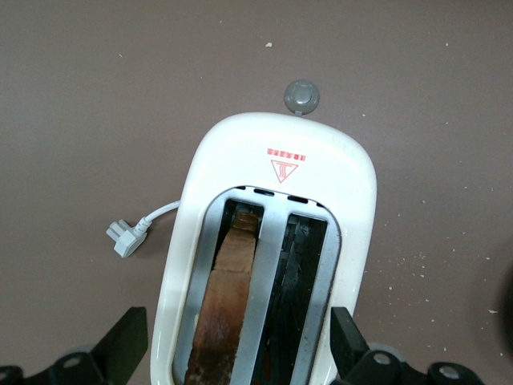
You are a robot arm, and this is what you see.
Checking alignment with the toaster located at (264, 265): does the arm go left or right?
right
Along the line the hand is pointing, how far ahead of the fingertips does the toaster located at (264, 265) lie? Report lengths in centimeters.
4
